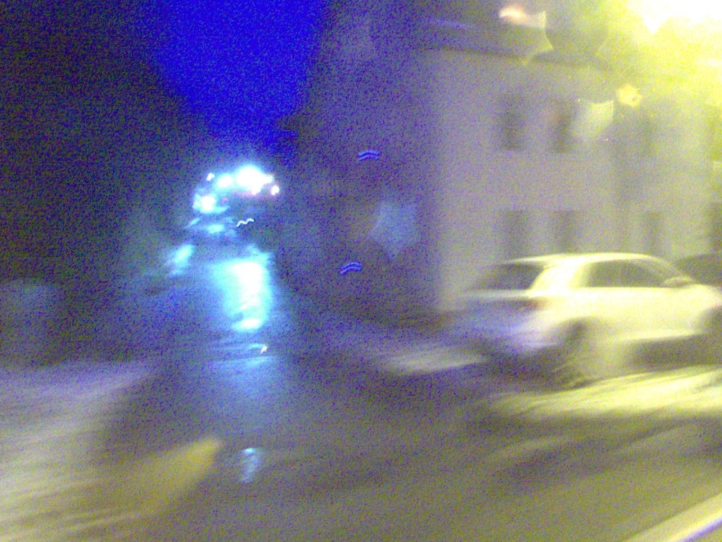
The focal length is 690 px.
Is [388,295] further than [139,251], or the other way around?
[139,251]

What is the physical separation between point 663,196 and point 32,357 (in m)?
16.3

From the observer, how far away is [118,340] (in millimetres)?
18815

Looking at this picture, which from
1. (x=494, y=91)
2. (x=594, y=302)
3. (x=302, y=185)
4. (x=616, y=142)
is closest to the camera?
(x=594, y=302)

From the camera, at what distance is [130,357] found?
1509 cm

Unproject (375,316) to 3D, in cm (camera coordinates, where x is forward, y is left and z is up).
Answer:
(1922, -43, -120)

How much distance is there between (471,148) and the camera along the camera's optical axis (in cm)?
1671

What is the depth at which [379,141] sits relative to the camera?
1997 cm

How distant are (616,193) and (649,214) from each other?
1.62m

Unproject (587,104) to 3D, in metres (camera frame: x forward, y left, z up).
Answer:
(18.01, -6.16, 4.34)

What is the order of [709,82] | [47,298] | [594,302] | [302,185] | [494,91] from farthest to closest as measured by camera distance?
[302,185] > [709,82] > [494,91] > [47,298] > [594,302]

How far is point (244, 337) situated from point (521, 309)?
10.7m

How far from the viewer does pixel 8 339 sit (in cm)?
1173

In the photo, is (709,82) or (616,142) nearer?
(616,142)

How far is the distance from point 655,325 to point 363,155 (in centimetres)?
1452

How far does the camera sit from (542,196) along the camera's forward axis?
17520 millimetres

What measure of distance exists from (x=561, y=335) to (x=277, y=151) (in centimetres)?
6773

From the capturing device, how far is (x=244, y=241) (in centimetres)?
5476

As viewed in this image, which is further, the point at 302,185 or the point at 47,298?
the point at 302,185

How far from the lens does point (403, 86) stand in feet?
60.0

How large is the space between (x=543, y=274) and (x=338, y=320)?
36.7 ft

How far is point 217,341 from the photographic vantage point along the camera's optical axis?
57.2 ft

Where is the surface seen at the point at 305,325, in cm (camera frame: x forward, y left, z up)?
(1877, 144, -139)
